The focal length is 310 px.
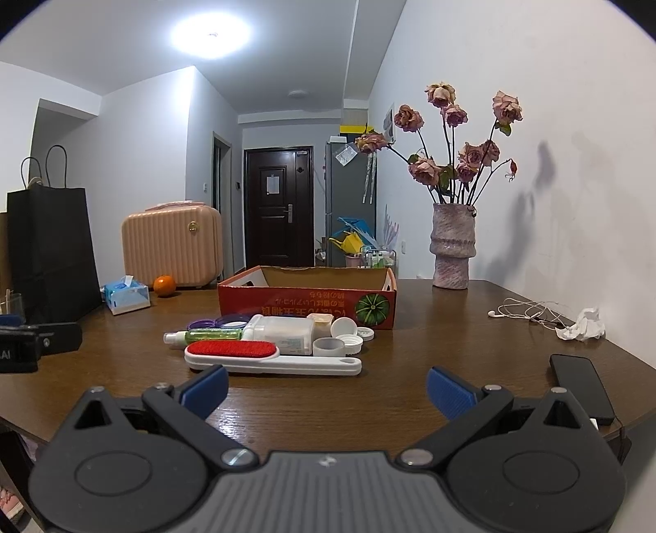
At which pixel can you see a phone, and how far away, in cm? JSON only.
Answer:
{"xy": [580, 386], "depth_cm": 27.1}

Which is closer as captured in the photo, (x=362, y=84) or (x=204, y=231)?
(x=204, y=231)

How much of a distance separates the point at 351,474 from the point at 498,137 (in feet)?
3.492

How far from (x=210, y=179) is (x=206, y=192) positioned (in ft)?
0.682

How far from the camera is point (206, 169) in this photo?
3227mm

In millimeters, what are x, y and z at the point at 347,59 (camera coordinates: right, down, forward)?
(193, -2572, 2578)

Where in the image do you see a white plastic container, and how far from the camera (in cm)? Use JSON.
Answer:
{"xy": [283, 333], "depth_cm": 41.4}

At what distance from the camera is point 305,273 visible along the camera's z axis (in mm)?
742

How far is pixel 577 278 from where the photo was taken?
511mm

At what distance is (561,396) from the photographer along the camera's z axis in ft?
0.226

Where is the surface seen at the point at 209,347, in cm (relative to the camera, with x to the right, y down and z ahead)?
(-15.7, 6.7, 37.4)

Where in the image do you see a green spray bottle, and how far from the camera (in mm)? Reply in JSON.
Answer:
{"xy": [203, 336], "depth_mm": 424}

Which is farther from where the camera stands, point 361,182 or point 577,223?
point 361,182

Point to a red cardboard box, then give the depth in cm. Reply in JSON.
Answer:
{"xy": [308, 301], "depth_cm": 52.5}

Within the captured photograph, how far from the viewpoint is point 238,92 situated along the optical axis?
333.0 cm

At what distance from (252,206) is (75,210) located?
14.897 ft

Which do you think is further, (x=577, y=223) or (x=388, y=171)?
(x=388, y=171)

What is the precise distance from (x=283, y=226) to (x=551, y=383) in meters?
4.934

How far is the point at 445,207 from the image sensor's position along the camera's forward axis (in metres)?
0.757

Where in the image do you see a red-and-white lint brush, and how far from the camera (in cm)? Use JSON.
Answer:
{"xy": [263, 356], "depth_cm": 36.5}

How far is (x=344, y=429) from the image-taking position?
0.271 meters

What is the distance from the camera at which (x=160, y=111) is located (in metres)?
2.440
